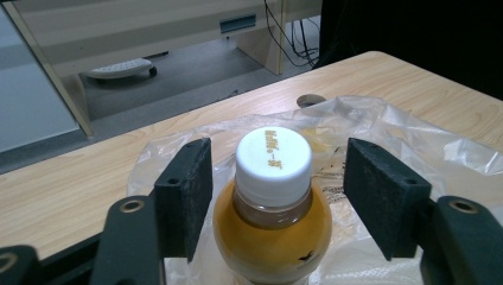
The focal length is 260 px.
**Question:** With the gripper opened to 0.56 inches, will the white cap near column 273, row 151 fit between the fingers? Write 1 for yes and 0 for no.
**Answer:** 0

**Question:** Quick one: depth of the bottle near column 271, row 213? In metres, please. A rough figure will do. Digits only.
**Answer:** 0.10

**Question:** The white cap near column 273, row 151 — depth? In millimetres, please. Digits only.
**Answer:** 98

